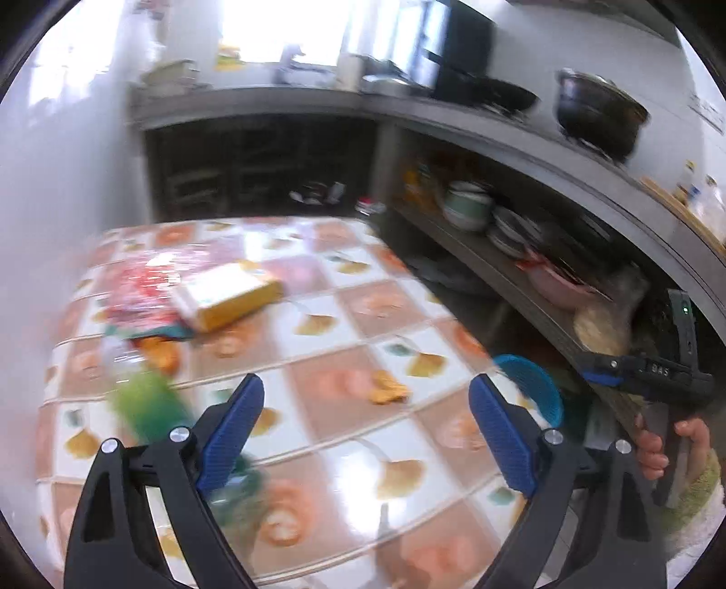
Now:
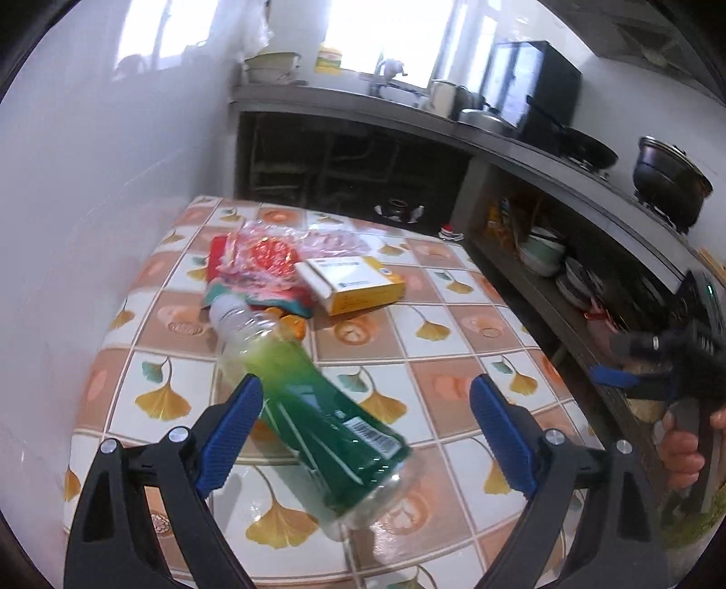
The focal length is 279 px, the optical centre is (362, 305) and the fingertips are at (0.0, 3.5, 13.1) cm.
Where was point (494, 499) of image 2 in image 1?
[388, 504]
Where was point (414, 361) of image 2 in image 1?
[292, 362]
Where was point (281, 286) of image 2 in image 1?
[164, 312]
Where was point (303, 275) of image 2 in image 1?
[175, 298]
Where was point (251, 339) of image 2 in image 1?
[119, 377]
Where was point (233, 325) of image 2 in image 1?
[112, 365]
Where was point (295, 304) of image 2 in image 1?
[175, 327]
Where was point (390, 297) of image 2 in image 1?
[267, 298]
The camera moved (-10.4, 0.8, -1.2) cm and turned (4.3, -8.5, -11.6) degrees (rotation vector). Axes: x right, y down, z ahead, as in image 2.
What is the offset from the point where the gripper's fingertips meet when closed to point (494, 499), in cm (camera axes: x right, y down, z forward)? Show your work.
In image 1: (388, 504)
Lens distortion: too large to triangulate
Depth by eye ≈ 18.3 cm
Right of the camera ≈ 11.8 cm
Down from the camera ≈ 17.3 cm
From the fingertips = (right, down, depth) - fingertips = (11.8, 17.3, 18.3) - (0.0, 3.5, 13.1) = (11.8, 13.8, 5.2) cm
Is that point where the fingertips would close? no
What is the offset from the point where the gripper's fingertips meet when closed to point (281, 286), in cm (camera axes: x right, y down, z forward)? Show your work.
In image 1: (164, 312)
Lens distortion: too large to triangulate
Depth by eye ≈ 34.1 cm
Right of the camera ≈ -10.3 cm
Down from the camera ≈ -2.4 cm
From the fingertips = (right, down, depth) - fingertips = (-10.3, -2.4, 34.1) - (0.0, 3.5, 13.1) = (-10.3, -5.9, 21.0) cm
Is that point where the fingertips would close? no
